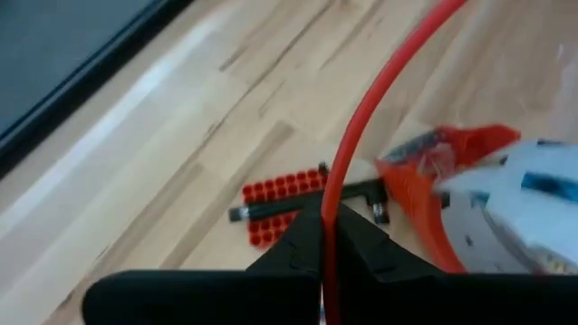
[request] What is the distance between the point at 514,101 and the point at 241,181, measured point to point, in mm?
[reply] ~223 millimeters
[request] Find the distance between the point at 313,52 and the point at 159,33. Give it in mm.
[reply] ~175 millimeters
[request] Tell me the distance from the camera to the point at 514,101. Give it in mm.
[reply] ~227 millimeters
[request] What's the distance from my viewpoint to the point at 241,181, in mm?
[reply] ~231 millimeters
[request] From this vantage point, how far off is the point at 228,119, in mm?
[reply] ~258 millimeters
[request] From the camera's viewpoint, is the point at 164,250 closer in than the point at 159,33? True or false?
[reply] true
